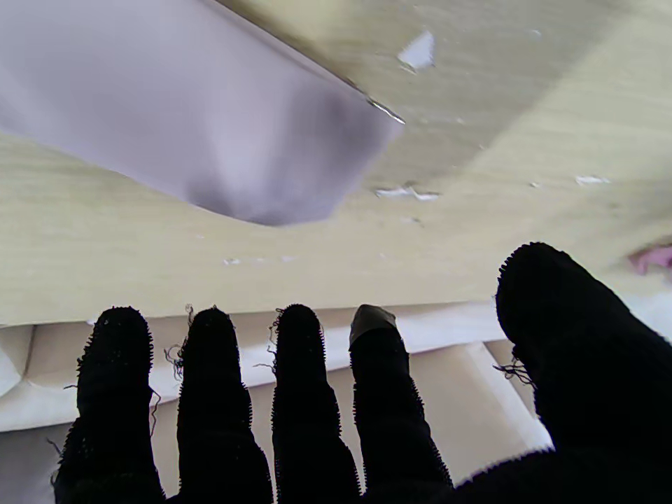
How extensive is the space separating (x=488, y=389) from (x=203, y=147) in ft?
1.820

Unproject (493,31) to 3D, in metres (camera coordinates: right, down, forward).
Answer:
(0.053, -0.074, 0.131)

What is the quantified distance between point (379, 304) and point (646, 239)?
0.306m

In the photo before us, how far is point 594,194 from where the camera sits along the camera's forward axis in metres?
0.277

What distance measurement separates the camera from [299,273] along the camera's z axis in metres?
0.378

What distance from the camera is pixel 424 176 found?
22.2 centimetres

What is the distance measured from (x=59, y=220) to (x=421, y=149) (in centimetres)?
21.3

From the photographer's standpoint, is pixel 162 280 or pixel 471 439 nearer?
pixel 162 280

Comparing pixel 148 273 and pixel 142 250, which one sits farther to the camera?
pixel 148 273

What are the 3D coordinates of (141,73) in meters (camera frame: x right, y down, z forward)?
(-0.063, -0.058, 0.119)

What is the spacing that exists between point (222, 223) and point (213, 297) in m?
0.205

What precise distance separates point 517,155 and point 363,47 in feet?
0.394

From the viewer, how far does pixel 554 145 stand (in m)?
0.208

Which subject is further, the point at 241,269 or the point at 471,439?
the point at 471,439

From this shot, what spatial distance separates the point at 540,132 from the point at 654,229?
10.17 inches

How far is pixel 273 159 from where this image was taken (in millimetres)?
172

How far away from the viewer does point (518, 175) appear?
0.236 meters

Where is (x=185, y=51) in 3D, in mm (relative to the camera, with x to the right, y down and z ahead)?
(-46, -62, 114)

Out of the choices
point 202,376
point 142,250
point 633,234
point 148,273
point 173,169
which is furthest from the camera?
point 633,234

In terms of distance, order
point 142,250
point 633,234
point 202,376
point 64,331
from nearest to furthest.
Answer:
point 202,376, point 142,250, point 633,234, point 64,331

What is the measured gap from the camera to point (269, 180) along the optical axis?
0.188m

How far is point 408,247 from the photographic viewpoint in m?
0.339

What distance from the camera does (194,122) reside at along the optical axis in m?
0.144
